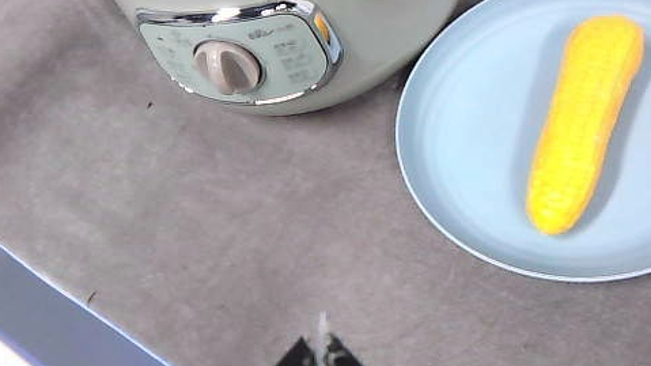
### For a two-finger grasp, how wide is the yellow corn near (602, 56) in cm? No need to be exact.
3

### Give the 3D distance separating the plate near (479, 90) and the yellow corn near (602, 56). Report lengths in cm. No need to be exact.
8

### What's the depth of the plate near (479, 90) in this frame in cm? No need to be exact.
39

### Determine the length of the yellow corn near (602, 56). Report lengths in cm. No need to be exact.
13

